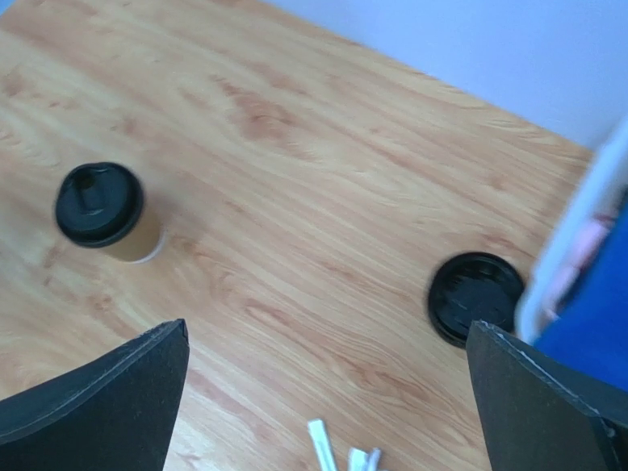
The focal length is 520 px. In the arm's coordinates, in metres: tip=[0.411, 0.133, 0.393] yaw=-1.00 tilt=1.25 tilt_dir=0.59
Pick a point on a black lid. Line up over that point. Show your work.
Black lid: at (475, 291)
Where the gripper would land: (355, 429)
Gap right in the picture ~ 0.117 m
Gap up in the picture ~ 0.121 m
Picture right, in the arm's axes = (cos(yaw), sin(yaw)) = (cos(-1.00), sin(-1.00)) = (0.540, -0.841)
Picture up, in the arm's axes = (-sin(yaw), cos(yaw)) = (0.841, 0.540)
Move = gap right * picture right + gap up * picture up = 0.117 * (0.540, -0.841) + 0.121 * (0.841, 0.540) = (0.165, -0.033) m
Target = tip + move = (0.411, 0.133) + (0.165, -0.033) = (0.576, 0.100) m
Distance to move = sqrt(0.165**2 + (-0.033)**2) = 0.168 m
Lined up before the move (within 0.02 m)? 0.168 >= 0.02, so no
